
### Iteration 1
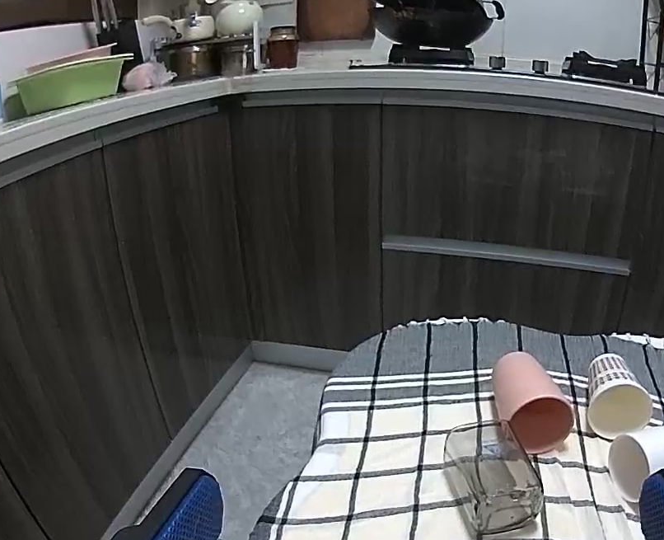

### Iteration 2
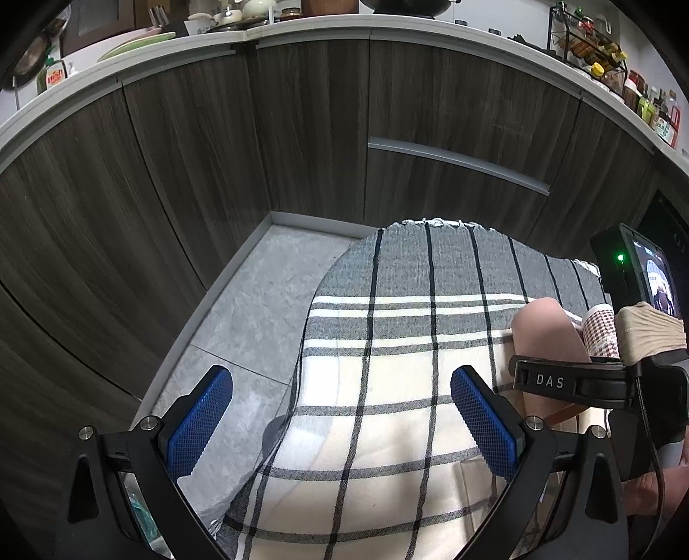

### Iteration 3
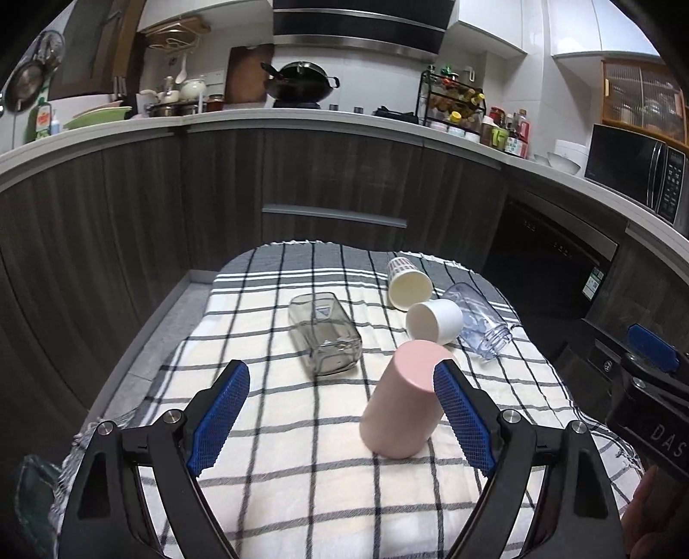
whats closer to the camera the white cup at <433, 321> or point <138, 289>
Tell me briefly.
The white cup at <433, 321>, by the look of it.
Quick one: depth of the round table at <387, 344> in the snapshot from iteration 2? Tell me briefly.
Close to 23.2 cm.
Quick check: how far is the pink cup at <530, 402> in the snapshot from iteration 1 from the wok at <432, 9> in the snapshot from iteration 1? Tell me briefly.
That's roughly 99.0 cm.
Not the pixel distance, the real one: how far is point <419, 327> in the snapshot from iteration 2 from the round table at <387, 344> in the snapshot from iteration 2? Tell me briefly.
About 3.8 cm, straight-line.
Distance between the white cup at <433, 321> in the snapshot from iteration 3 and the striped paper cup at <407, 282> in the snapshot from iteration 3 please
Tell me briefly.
9.9 cm or so.
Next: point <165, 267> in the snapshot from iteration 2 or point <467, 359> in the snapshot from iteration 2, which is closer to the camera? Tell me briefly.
Should be point <467, 359> in the snapshot from iteration 2.
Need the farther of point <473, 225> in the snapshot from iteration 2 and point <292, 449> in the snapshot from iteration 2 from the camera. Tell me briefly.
Point <473, 225> in the snapshot from iteration 2 is the farther one.
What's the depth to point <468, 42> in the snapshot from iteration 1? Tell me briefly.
That's 123.8 cm.
